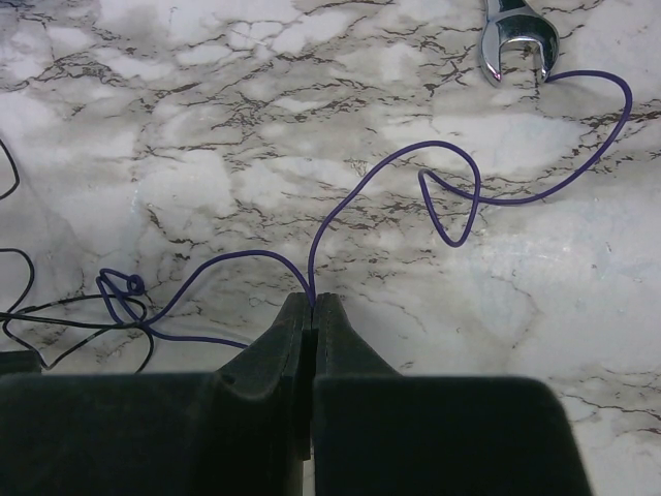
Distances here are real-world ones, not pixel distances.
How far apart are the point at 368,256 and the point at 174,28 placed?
0.134m

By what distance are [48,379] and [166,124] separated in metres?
0.165

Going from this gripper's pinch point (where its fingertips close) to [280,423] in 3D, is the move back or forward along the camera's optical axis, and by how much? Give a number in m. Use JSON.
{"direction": "back", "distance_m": 0.095}

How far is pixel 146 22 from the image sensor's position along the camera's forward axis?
181 mm

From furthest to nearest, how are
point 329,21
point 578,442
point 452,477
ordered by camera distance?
1. point 329,21
2. point 578,442
3. point 452,477

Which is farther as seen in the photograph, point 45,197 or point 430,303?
point 45,197

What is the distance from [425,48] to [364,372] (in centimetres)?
14.1

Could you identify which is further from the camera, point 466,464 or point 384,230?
point 384,230

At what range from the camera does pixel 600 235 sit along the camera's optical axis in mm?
152

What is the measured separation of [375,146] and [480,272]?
0.065m

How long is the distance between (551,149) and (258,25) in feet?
0.432

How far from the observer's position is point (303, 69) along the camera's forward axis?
17.0 centimetres

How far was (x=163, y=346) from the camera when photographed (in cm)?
17.1

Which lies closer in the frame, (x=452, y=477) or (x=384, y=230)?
(x=452, y=477)

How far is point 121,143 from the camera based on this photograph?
0.587 ft

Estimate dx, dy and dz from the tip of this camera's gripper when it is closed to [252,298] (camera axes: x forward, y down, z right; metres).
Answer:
(0.018, 0.000, -0.027)

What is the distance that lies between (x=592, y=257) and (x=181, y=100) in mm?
180

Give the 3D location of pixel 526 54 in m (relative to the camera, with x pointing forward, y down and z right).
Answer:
(0.159, -0.078, 0.076)

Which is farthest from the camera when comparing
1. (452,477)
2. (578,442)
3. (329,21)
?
(329,21)

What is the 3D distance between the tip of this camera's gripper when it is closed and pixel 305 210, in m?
0.040

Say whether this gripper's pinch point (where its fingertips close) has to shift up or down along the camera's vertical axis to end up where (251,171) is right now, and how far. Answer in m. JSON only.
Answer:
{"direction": "up", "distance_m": 0.053}

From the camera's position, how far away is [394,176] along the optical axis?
163 mm

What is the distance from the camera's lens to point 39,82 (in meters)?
0.186

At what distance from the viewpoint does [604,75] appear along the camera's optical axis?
0.509 feet

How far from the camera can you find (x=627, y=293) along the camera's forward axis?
0.149m

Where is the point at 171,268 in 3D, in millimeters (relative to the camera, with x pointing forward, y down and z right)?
(172, 8, -69)

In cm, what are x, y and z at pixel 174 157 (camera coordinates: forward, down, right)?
(17.5, -4.0, -6.9)
